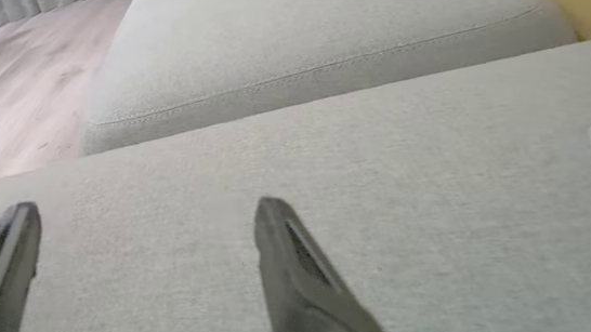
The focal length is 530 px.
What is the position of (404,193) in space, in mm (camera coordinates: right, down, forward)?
(51, 13, 286)

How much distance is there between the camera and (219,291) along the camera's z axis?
0.784ft

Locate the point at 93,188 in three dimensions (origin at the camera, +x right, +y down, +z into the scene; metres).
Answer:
(-0.137, 0.016, 0.348)

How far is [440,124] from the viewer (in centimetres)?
34.7

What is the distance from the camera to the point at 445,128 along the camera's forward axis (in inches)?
13.40

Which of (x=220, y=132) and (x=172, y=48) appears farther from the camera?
(x=172, y=48)

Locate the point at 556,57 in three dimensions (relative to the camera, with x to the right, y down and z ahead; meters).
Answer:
(0.172, -0.074, 0.424)

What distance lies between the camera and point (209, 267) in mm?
254

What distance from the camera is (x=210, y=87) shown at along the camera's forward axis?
0.592 m

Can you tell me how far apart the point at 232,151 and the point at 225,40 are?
326mm

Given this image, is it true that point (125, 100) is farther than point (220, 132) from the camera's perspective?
Yes

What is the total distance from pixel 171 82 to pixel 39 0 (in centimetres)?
349.2

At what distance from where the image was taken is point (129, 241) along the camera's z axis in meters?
0.281

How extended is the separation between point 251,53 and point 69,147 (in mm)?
935

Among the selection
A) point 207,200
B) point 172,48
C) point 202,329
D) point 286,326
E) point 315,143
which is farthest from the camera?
point 172,48

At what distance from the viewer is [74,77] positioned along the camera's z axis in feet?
6.369

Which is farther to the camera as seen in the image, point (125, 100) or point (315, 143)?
point (125, 100)

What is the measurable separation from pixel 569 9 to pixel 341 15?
238 millimetres

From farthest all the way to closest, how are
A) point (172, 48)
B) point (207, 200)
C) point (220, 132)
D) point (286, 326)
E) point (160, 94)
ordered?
point (172, 48) > point (160, 94) > point (220, 132) > point (207, 200) > point (286, 326)

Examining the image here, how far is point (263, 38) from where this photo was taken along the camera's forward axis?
2.089 feet

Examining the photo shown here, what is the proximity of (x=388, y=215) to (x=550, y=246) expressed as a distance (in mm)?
63

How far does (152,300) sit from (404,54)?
0.435m

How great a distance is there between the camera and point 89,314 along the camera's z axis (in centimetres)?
23.5
